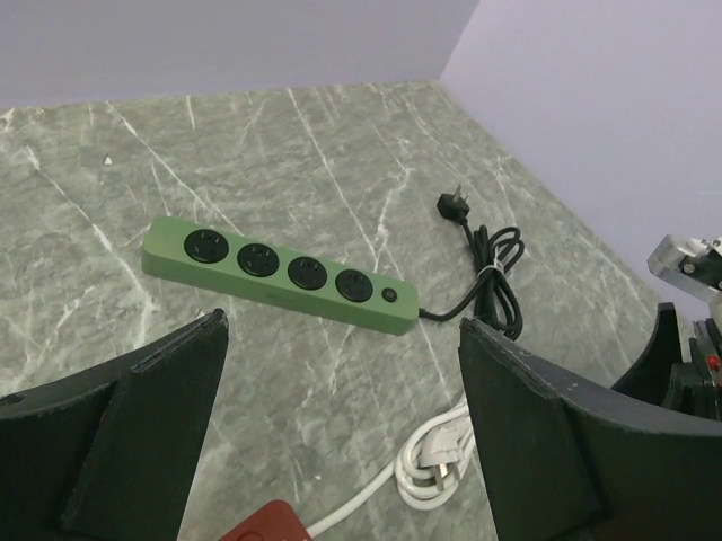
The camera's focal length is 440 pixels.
**Question:** To line up the gripper with the black plug, which way, left or right, should the black plug be moved in the camera's view?
**Answer:** left

**Question:** To stop the green power strip from being pushed sideways into the black plug, which side of the green power strip should a stopper go on, left or right, as the camera sees it?
**Answer:** right

**Question:** Suppose another picture is butted against this photo's left edge. Is the green power strip nearer that shared border than the opposite edge?
**Answer:** yes

**Question:** Suppose the black plug were placed in the green power strip's spot. Would it appear larger in the camera image than it does now?
**Answer:** yes

